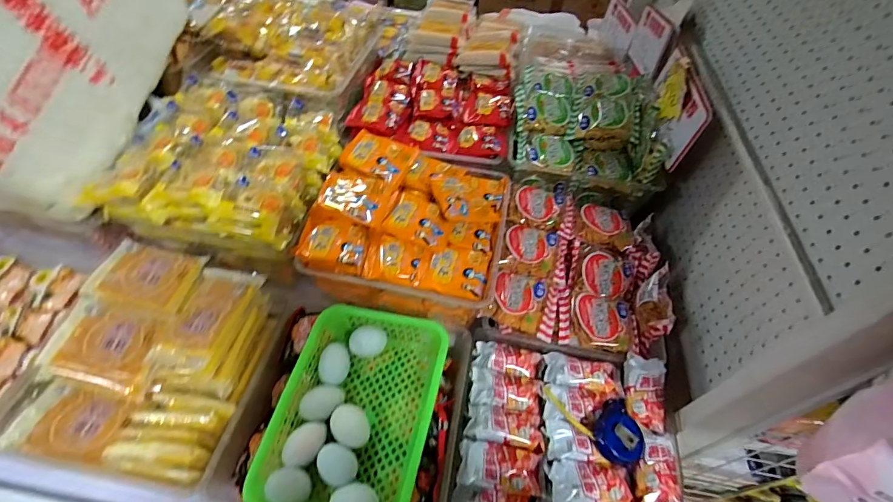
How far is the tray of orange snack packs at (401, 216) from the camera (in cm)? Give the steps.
Edge pixels: (309, 211), (496, 271)
True span ≈ 33.2 cm
Span in the image = √((496 - 309)² + (271 - 211)²) = 196 px
Focal length ≈ 420 px
Distance from the camera = focal length × true span / span in the image = 420 × 33.2 / 196 = 71.1 cm
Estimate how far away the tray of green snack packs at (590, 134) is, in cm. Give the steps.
Edge pixels: (512, 147), (667, 147)
True span ≈ 32.2 cm
Span in the image = 667 - 512 = 155 px
Distance from the camera = focal length × true span / span in the image = 420 × 32.2 / 155 = 87.3 cm
